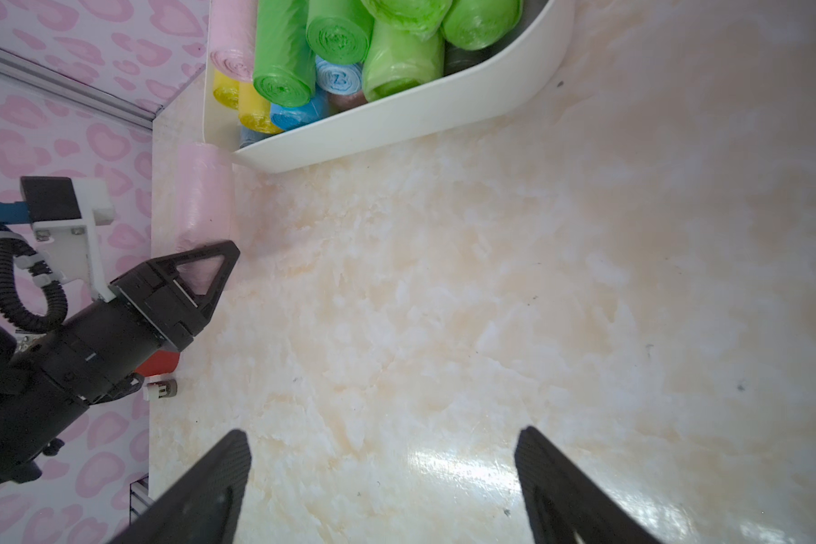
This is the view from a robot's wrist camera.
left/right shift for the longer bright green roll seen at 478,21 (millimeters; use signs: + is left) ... -57
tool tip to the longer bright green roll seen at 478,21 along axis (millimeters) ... 157
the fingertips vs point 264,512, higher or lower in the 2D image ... higher
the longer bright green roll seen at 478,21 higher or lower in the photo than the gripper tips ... higher
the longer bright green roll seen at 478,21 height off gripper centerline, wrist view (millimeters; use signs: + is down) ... -131
